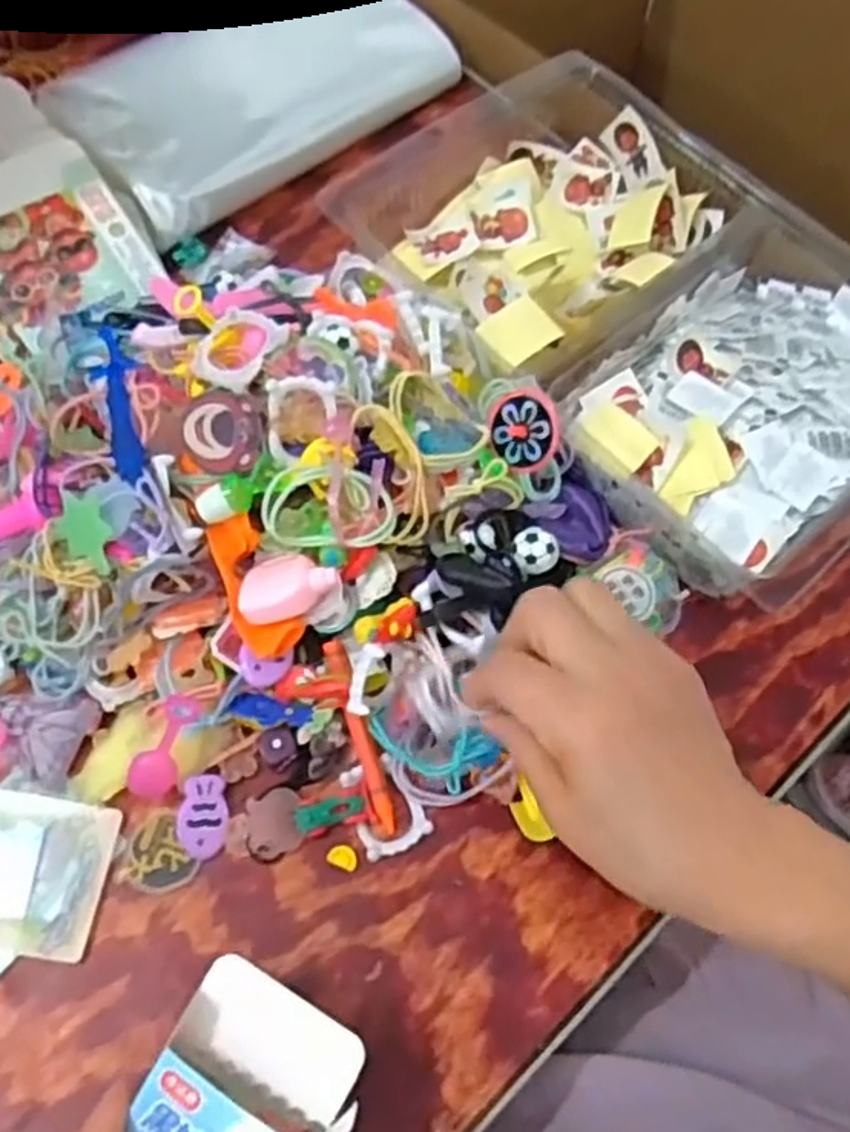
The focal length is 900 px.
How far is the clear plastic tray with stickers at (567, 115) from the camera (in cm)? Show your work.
Endpoints: (319, 196), (795, 211)
Physical size: about 28.2 cm
Size in pixels = sqrt((795 - 319)^2 + (211 - 196)^2) = 476 px
Distance from the camera = focal length * physical size / size in pixels = 900 * 28.2 / 476 = 53.3 cm
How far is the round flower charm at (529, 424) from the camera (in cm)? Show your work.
Endpoints: (524, 386), (524, 472)
Physical size: about 4.2 cm
Size in pixels = 472 - 386 = 86 px
Distance from the camera = focal length * physical size / size in pixels = 900 * 4.2 / 86 = 44.0 cm
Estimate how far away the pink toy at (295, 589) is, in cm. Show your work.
Endpoints: (237, 599), (340, 579)
Physical size: about 4.7 cm
Size in pixels = sqrt((340 - 237)^2 + (599 - 579)^2) = 105 px
Distance from the camera = focal length * physical size / size in pixels = 900 * 4.7 / 105 = 40.3 cm
